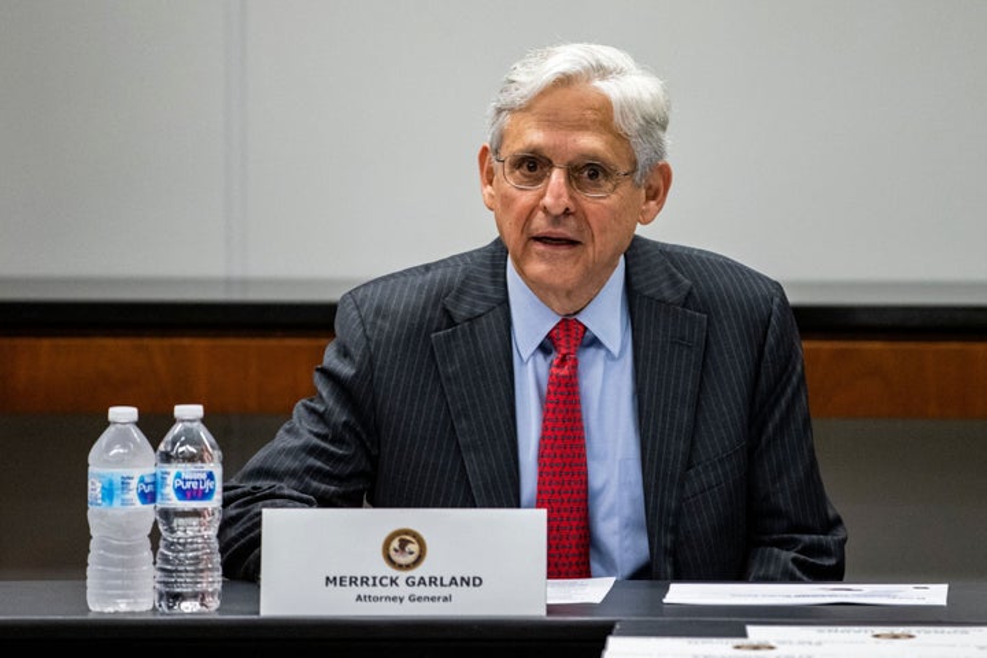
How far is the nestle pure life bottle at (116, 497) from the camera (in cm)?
545.0
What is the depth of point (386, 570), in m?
5.367
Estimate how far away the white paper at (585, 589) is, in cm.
552.8
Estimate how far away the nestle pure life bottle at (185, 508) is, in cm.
545.3
